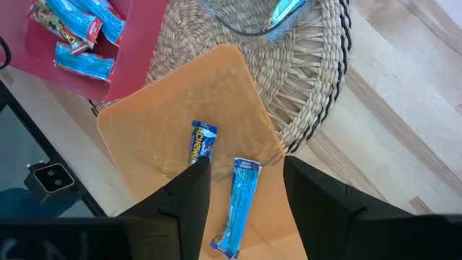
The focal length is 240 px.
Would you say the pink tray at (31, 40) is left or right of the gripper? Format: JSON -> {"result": "left"}
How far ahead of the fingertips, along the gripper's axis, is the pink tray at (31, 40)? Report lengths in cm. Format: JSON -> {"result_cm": 29.6}
